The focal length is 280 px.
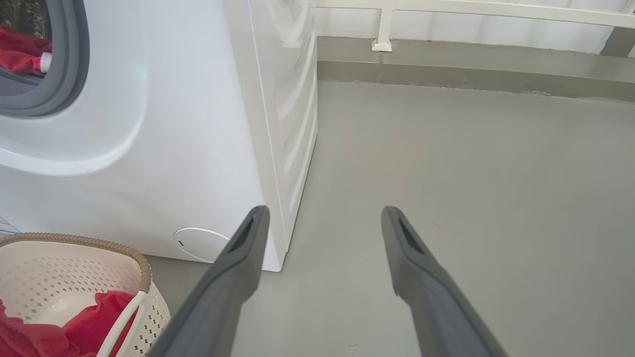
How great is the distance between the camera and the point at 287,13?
1.040 ft

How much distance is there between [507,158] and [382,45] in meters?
0.51

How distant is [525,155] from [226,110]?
0.68m

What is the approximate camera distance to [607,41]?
0.94m

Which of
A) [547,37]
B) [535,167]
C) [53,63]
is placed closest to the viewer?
[53,63]

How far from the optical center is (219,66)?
207 mm

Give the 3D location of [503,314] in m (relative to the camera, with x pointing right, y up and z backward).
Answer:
(0.265, -0.194, -0.409)

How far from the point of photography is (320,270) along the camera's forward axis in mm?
462

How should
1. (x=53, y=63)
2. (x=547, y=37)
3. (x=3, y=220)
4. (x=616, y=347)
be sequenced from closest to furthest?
(x=53, y=63) < (x=616, y=347) < (x=3, y=220) < (x=547, y=37)

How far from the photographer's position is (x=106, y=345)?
0.858 ft

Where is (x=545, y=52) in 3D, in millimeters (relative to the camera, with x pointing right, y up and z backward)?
(771, 425, -930)

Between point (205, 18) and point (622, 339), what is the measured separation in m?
0.62

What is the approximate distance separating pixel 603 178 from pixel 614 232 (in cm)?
15.1

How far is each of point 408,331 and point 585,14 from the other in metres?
1.03

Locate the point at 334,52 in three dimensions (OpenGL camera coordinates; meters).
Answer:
(0.054, 0.406, -0.905)

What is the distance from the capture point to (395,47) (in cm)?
94.8

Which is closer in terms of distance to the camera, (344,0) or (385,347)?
(385,347)

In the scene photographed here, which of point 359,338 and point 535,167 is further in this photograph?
point 535,167

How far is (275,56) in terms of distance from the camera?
28.8 cm

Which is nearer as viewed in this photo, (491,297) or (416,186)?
(491,297)

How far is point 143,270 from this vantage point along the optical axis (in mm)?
331

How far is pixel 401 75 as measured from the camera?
86.9 cm

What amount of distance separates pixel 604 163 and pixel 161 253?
910 millimetres
